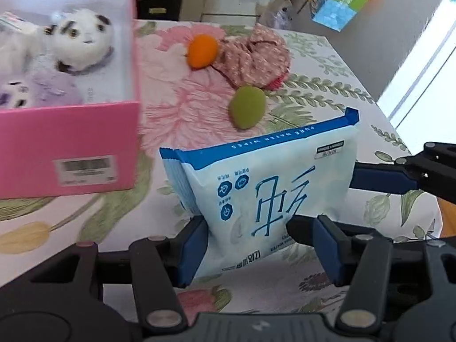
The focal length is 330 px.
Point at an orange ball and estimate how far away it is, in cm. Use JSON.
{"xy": [202, 49], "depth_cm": 41.0}
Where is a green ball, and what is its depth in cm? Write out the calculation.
Position in the image: (248, 105)
Endpoints: (237, 128), (257, 88)
Apparent size = √((257 − 237)² + (128 − 88)²) = 45 px
True size ≈ 5.1 cm
Distance = focal length × true size / apparent size = 330 × 5.1 / 45 = 37.4 cm
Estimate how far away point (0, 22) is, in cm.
30.8
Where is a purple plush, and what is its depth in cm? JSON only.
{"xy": [33, 89], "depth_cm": 26.8}
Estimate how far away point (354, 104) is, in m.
0.488
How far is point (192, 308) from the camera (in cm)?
23.0
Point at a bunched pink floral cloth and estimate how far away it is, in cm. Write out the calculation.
Position in the image: (255, 58)
Endpoints: (217, 54), (290, 58)
Apparent size = √((290 − 217)² + (58 − 54)²) = 73 px
True size ≈ 9.6 cm
Distance = focal length × true size / apparent size = 330 × 9.6 / 73 = 43.4 cm
